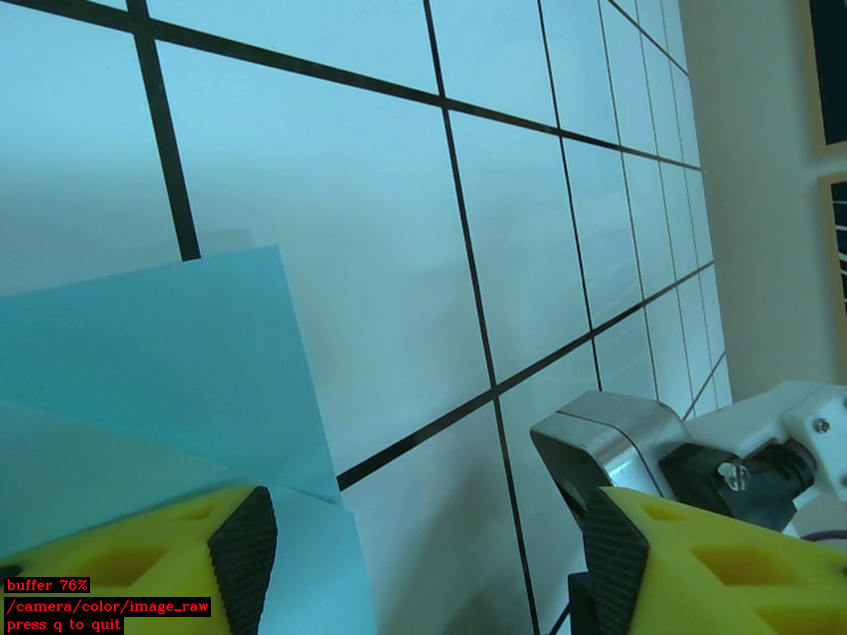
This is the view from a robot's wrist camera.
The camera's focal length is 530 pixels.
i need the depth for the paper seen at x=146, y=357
3.5 inches.
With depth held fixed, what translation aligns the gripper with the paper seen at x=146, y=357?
1.9 inches left / 1.1 inches up.
